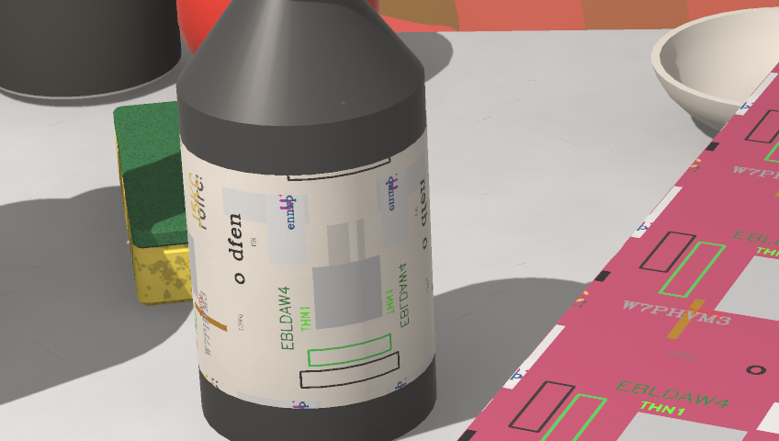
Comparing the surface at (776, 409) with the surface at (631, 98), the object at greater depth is the surface at (631, 98).
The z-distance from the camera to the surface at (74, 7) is 37.2 in.
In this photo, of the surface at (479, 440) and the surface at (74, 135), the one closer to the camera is the surface at (479, 440).
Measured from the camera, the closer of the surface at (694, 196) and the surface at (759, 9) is the surface at (694, 196).
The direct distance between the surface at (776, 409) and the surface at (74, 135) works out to 15.1 in.
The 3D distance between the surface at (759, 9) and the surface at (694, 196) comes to 9.5 in.
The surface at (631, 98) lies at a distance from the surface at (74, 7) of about 7.9 in.
